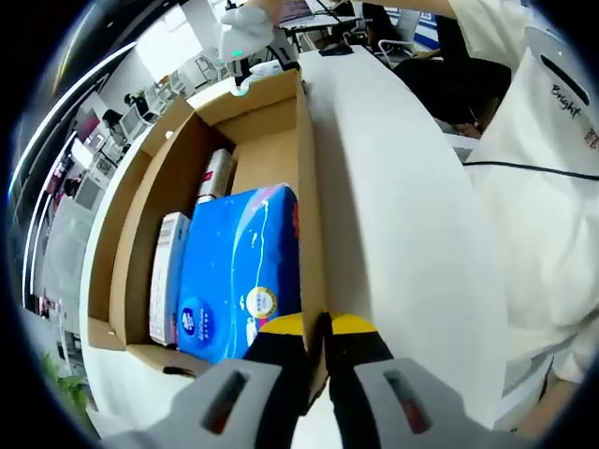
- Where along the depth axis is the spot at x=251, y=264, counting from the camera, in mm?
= 119
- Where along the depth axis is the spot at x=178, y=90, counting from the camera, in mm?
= 2085
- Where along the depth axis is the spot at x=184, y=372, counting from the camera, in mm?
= 77
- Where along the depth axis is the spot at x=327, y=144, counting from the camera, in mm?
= 234
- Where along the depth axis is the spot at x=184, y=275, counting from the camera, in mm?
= 130
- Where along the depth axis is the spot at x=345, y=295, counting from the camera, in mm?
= 155
